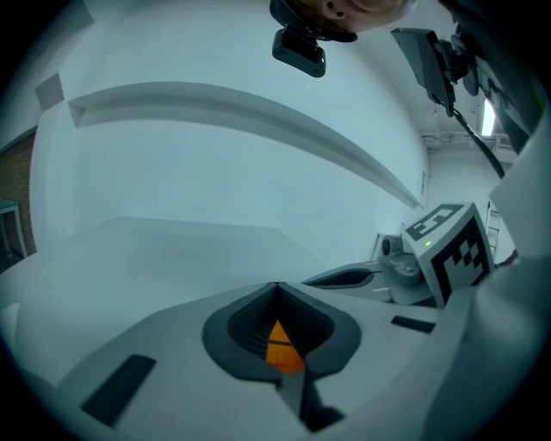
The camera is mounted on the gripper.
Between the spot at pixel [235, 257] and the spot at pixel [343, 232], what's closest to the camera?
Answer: the spot at pixel [235, 257]
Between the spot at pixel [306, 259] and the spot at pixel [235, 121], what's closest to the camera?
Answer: the spot at pixel [306, 259]
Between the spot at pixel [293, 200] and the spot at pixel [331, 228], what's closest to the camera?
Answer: the spot at pixel [293, 200]
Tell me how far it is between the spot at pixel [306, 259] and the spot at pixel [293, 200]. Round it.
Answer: 53 cm
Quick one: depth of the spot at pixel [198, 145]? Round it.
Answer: 61 cm
